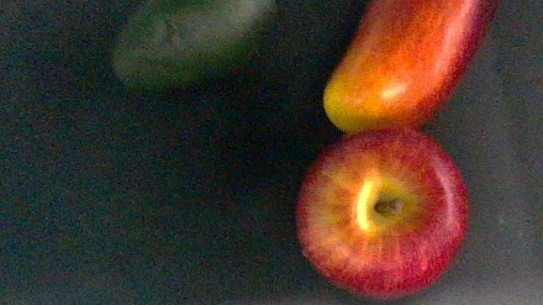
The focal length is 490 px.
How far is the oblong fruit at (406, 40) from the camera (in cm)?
25.1
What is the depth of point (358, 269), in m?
0.21
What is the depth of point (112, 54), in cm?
27.0
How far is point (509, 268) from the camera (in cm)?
26.1
